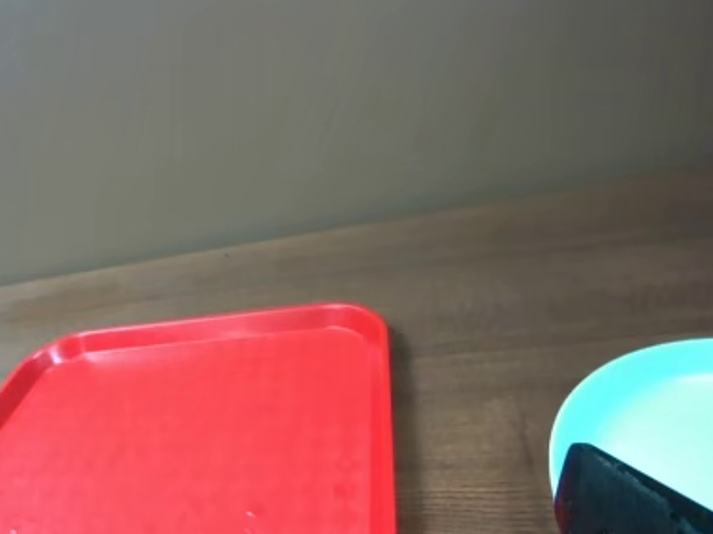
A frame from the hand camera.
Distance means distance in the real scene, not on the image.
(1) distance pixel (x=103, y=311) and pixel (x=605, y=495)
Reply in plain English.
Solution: The actual distance between pixel (x=103, y=311) and pixel (x=605, y=495) is close to 532 millimeters.
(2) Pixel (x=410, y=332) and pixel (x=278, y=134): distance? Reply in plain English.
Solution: The distance from pixel (x=410, y=332) to pixel (x=278, y=134) is 254 millimeters.
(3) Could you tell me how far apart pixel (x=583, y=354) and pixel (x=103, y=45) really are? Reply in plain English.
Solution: The direct distance between pixel (x=583, y=354) and pixel (x=103, y=45) works out to 479 millimeters.
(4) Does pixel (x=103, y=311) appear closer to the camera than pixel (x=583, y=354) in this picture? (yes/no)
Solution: no
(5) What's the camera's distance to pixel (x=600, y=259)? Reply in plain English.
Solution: Pixel (x=600, y=259) is at a depth of 486 millimeters.
